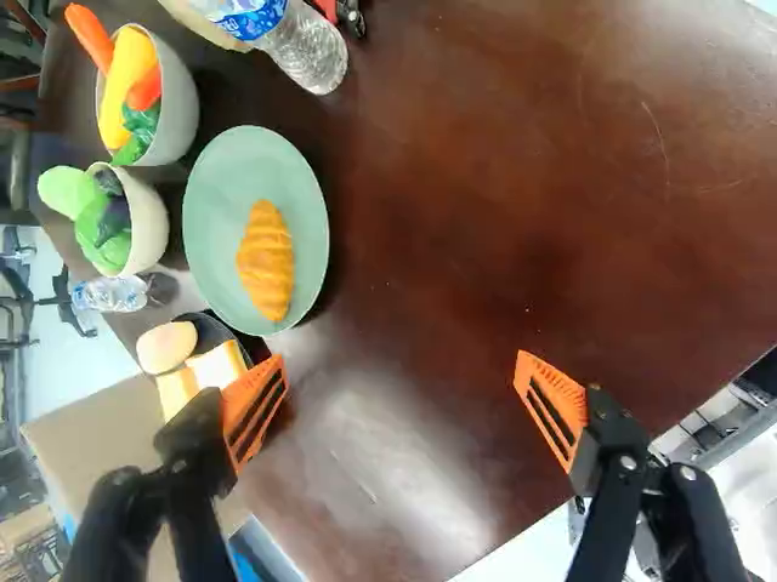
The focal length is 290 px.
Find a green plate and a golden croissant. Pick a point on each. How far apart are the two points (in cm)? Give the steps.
Green plate: pixel (249, 164), depth ≈ 34.7 cm
Golden croissant: pixel (265, 254), depth ≈ 32.3 cm
Gap in the image plane ≈ 11.7 cm
Depth gap = 34.7 - 32.3 = 2.4 cm
Straight-line distance = sqrt(gap in the image plane^2 + depth gap^2) = sqrt(11.7^2 + 2.4^2) = 11.9 cm
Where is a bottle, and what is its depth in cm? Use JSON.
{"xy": [304, 43], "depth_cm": 24.0}
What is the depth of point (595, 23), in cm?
20.4
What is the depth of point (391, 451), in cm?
33.8
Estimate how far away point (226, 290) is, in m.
0.395
